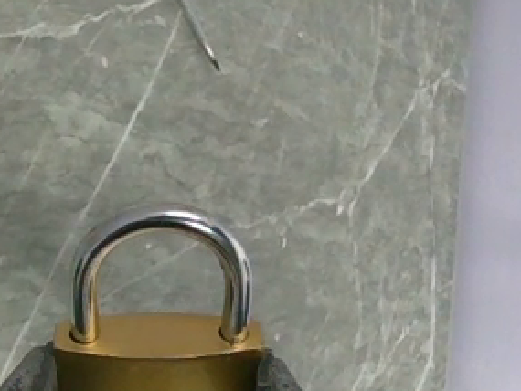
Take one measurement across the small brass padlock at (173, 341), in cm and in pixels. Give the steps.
Actual span ≈ 3.6 cm
Opposite edges: (58, 352), (262, 333)
Span in pixels = sqrt((262 - 58)^2 + (352 - 333)^2) = 205 px
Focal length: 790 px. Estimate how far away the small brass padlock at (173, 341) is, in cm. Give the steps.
Depth = focal length * actual span / span in pixels = 790 * 3.6 / 205 = 13.9 cm
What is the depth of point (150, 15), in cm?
47.1
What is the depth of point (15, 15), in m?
0.40
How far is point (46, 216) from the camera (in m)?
0.42
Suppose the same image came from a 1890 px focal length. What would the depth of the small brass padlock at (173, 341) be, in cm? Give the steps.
Depth = focal length * actual span / span in pixels = 1890 * 3.6 / 205 = 33.2 cm
